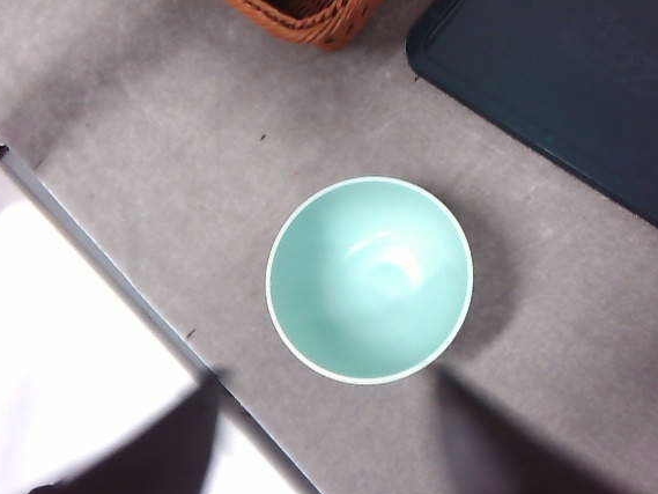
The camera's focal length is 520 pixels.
(1) distance from camera to pixel (282, 86) (centimetres)? Leave out the unit.
Solution: 41.1
(2) distance from camera to pixel (330, 430) (centimetres)? Leave out the unit.
Solution: 33.3
(3) distance from camera to pixel (613, 35) (centimetres)? Leave out the unit.
Solution: 34.4
(4) distance from camera to pixel (322, 420) (centimetres)? Leave out the unit.
Solution: 33.6
(5) distance from camera to pixel (467, 9) (centimetres)? Leave out the unit.
Solution: 37.9
(6) distance from camera to pixel (120, 281) (centimetres)? Leave out the unit.
Solution: 40.8
